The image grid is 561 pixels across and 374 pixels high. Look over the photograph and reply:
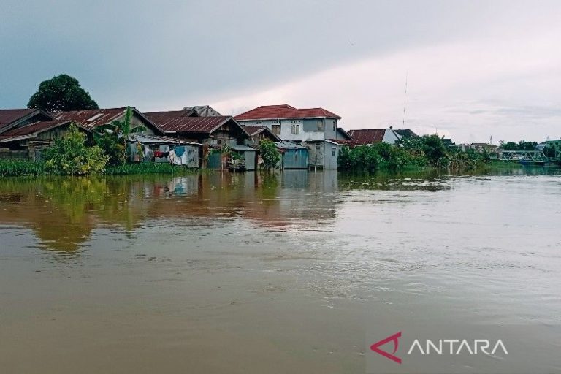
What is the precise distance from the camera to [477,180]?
30234 mm

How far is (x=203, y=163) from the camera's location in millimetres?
38000

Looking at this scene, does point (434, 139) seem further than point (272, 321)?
Yes

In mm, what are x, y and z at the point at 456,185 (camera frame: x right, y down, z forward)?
(8087, -50, 25125)

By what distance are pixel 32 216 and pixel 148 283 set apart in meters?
6.75

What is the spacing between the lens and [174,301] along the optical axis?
17.5 feet

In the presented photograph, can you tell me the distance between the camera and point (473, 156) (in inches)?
2576

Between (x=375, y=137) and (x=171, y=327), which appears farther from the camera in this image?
(x=375, y=137)

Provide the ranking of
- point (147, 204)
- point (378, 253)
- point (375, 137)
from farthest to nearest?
point (375, 137), point (147, 204), point (378, 253)

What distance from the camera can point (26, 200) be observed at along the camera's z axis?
1492 cm

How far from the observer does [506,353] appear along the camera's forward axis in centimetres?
410

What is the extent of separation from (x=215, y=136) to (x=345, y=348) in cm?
3537

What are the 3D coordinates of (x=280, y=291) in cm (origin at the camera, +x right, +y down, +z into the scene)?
(0, 110, 575)

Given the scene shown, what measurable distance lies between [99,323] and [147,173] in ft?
86.8

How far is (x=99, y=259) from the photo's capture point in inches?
286

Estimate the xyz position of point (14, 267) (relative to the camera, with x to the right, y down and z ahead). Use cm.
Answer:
(-330, 100, 679)

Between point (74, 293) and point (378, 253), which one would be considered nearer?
point (74, 293)

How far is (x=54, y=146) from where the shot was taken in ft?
89.8

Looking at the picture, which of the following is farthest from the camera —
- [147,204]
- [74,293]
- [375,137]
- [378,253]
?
[375,137]

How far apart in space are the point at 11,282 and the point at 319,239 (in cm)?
471

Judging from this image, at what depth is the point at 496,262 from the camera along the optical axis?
293 inches

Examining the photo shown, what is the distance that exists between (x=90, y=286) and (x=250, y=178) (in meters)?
23.6

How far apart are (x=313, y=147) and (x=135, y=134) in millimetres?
18342
